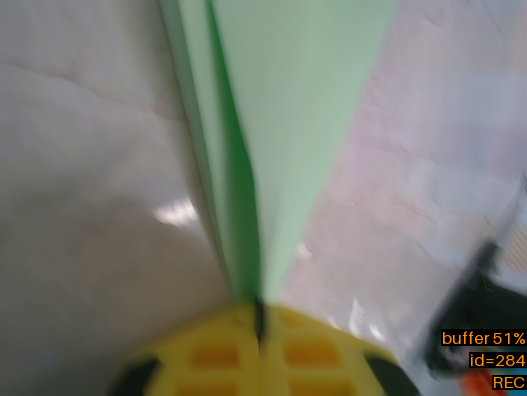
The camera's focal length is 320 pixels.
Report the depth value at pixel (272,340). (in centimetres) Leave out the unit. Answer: 6.9
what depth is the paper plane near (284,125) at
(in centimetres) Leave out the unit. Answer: 8.3
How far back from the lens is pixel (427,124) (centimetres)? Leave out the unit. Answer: 15.6
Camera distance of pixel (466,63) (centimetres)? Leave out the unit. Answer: 17.2
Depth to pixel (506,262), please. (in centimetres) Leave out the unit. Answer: 60.7
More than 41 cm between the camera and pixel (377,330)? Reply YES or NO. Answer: NO
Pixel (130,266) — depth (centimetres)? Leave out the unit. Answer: 6.4
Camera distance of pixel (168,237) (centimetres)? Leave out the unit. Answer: 6.9
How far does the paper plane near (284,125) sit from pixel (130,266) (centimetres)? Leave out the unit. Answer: 4.9
